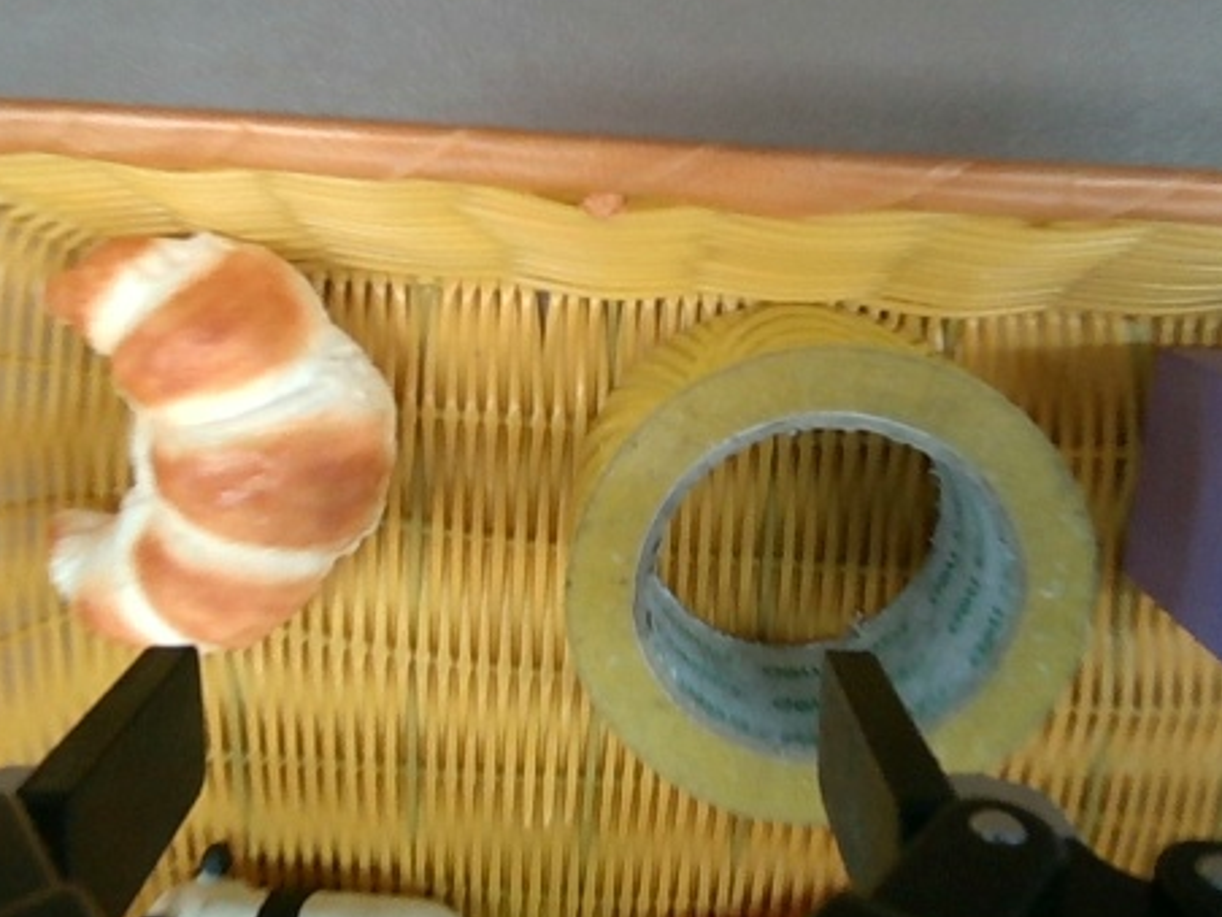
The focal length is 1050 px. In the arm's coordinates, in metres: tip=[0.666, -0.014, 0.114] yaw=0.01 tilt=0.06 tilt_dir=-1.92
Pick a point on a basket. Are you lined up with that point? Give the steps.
Basket: at (414, 742)
Where the gripper would land: (545, 494)
Error right in the image: about -0.037 m
Error up in the image: about -0.070 m
Image right, in the arm's axes = (cos(yaw), sin(yaw)) = (cos(0.01), sin(0.01)) = (1.000, 0.010)
Image up, in the arm's axes = (-sin(yaw), cos(yaw)) = (-0.010, 1.000)
Move = error right * image right + error up * image up = -0.037 * (1.000, 0.010) + (-0.070) * (-0.010, 1.000) = (-0.036, -0.070) m
Goal = tip + move = (0.666, -0.014) + (-0.036, -0.070) = (0.630, -0.084) m
Distance to move = sqrt((-0.036)^2 + (-0.070)^2) = 0.079 m
Lined up (within 0.02 m)? 0.079 >= 0.02, so no
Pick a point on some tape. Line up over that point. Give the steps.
Tape: at (980, 642)
Where the gripper would land: (545, 494)
Error right in the image: about 0.099 m
Error up in the image: about -0.023 m
Image right, in the arm's axes = (cos(yaw), sin(yaw)) = (cos(0.01), sin(0.01)) = (1.000, 0.010)
Image up, in the arm's axes = (-sin(yaw), cos(yaw)) = (-0.010, 1.000)
Move = error right * image right + error up * image up = 0.099 * (1.000, 0.010) + (-0.023) * (-0.010, 1.000) = (0.099, -0.022) m
Goal = tip + move = (0.666, -0.014) + (0.099, -0.022) = (0.765, -0.036) m
Distance to move = sqrt(0.099^2 + (-0.022)^2) = 0.101 m
Already lined up (within 0.02 m)? 0.101 >= 0.02, so no
